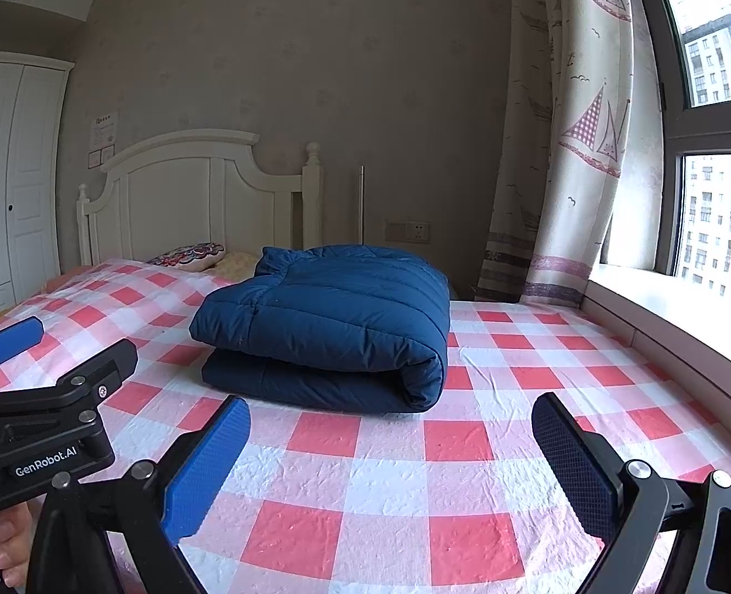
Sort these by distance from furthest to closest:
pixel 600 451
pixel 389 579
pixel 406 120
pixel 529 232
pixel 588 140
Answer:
pixel 406 120 > pixel 529 232 > pixel 588 140 > pixel 389 579 > pixel 600 451

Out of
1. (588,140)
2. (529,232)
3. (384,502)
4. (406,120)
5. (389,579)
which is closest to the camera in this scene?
(389,579)

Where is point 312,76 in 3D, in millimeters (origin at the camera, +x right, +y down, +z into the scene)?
(-242, -932, 1211)

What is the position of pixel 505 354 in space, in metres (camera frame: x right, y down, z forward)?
(0.190, 0.078, 0.431)

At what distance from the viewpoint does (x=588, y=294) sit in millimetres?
590

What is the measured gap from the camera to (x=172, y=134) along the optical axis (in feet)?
4.172

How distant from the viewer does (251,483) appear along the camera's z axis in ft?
0.715

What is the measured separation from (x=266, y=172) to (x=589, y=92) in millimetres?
1224

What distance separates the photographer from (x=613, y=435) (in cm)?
24.4

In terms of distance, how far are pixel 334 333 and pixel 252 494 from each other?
14.9 cm

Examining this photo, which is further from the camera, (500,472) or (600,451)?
(500,472)

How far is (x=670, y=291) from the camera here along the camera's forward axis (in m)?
0.525

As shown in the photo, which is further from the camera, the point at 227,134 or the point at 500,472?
the point at 227,134

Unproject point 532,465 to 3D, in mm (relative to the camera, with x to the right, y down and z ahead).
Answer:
(135, 139, 230)

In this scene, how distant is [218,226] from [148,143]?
624mm

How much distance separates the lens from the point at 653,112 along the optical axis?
0.633m

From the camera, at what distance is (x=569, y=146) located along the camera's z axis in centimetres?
50.5

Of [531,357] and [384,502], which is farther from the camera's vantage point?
[531,357]

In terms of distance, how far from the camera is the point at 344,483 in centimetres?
22.5

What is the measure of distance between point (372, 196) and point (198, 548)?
1301 mm

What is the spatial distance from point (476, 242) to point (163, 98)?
171.1 cm

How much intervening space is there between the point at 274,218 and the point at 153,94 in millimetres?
1069

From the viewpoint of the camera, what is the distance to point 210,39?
1.198 metres
